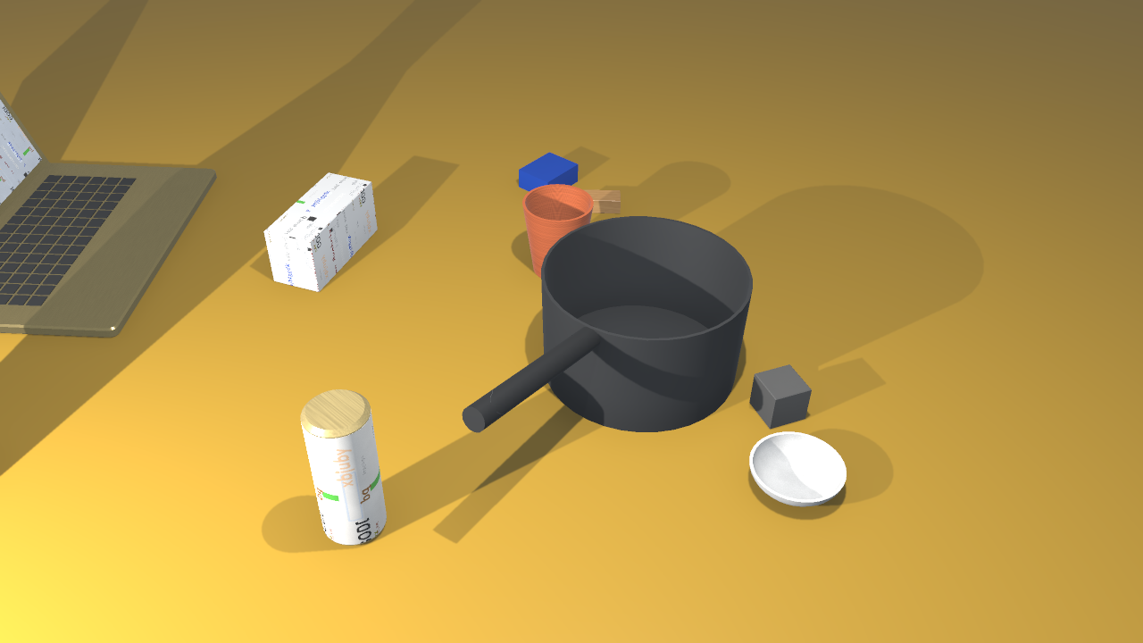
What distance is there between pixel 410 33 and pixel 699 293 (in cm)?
86.5

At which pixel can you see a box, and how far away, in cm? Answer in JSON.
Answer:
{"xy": [321, 231], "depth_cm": 107.8}

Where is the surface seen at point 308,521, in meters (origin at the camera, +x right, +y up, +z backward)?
(-0.224, -0.170, -0.850)

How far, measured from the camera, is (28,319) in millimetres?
1037

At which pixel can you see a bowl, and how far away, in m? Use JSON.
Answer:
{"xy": [797, 469], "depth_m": 0.902}

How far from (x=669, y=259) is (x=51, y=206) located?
0.752 meters

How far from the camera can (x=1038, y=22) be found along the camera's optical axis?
1750 mm

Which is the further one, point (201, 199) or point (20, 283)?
point (201, 199)

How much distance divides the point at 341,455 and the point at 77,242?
0.584 m

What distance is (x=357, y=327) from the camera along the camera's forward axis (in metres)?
1.055

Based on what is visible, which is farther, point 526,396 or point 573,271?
point 573,271

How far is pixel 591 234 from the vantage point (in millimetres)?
1015

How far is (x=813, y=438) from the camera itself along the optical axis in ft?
2.975

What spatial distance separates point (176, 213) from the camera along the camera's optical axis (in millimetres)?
1199

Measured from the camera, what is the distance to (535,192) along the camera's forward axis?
1112 mm

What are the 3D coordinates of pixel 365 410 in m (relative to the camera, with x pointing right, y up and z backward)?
(-0.158, -0.068, -0.766)

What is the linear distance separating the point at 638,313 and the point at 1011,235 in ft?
1.622

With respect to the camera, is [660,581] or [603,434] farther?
[603,434]

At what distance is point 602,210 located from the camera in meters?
1.236
